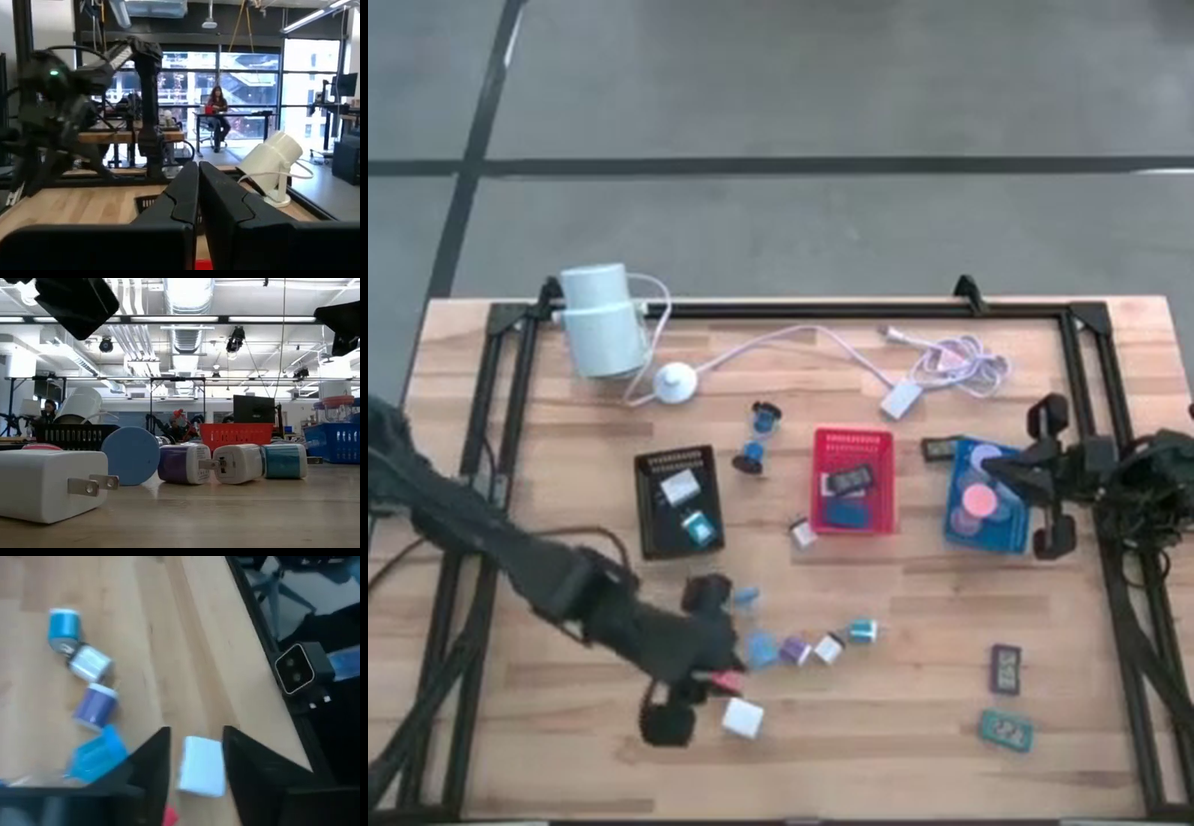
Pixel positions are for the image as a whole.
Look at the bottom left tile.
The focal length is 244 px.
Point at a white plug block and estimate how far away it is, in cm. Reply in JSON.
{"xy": [202, 767], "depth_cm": 20.4}
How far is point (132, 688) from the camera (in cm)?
25.2
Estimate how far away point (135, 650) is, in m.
0.273
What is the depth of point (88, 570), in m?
0.311
